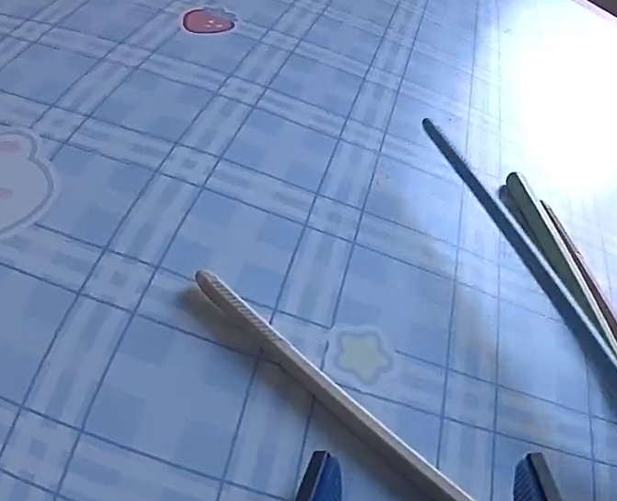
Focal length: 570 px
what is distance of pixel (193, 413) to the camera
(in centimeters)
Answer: 12.9 cm
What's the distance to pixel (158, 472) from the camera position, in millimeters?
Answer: 118 mm
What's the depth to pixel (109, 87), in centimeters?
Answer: 20.1 cm
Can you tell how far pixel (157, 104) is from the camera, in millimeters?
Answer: 200 mm
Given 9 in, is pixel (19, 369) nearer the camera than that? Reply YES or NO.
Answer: YES
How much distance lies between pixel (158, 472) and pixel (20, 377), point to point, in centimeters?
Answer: 4.2 cm
